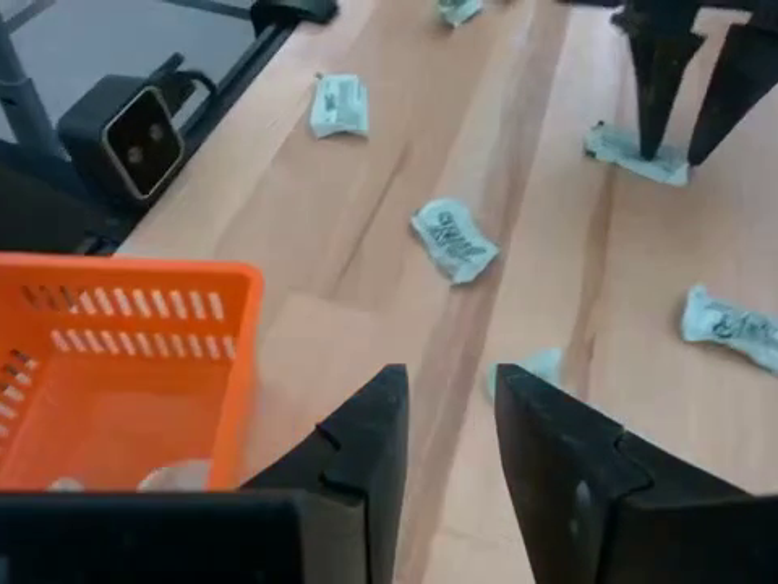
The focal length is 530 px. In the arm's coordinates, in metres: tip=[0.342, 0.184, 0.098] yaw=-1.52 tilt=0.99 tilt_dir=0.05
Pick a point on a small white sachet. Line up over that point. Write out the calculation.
Small white sachet: at (760, 334)
Where the gripper would land: (430, 511)
Error right in the picture ~ 0.150 m
Error up in the picture ~ 0.074 m
Picture right, in the arm's axes = (cos(yaw), sin(yaw)) = (cos(-1.52), sin(-1.52)) = (0.051, -0.999)
Picture up, in the arm's axes = (-sin(yaw), cos(yaw)) = (0.999, 0.051)
Move = error right * picture right + error up * picture up = 0.150 * (0.051, -0.999) + 0.074 * (0.999, 0.051) = (0.082, -0.146) m
Target = tip + move = (0.342, 0.184) + (0.082, -0.146) = (0.424, 0.038) m
Length of the move = sqrt(0.082**2 + (-0.146)**2) = 0.167 m
Already lined up (within 0.02 m)? 0.167 >= 0.02, so no
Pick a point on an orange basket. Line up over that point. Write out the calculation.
Orange basket: at (65, 365)
Where the gripper would land: (430, 511)
Error right in the picture ~ -0.150 m
Error up in the picture ~ 0.056 m
Picture right, in the arm's axes = (cos(yaw), sin(yaw)) = (cos(-1.52), sin(-1.52)) = (0.051, -0.999)
Picture up, in the arm's axes = (-sin(yaw), cos(yaw)) = (0.999, 0.051)
Move = error right * picture right + error up * picture up = -0.150 * (0.051, -0.999) + 0.056 * (0.999, 0.051) = (0.048, 0.153) m
Target = tip + move = (0.342, 0.184) + (0.048, 0.153) = (0.390, 0.337) m
Length of the move = sqrt(0.048**2 + 0.153**2) = 0.160 m
Already lined up (within 0.02 m)? 0.160 >= 0.02, so no
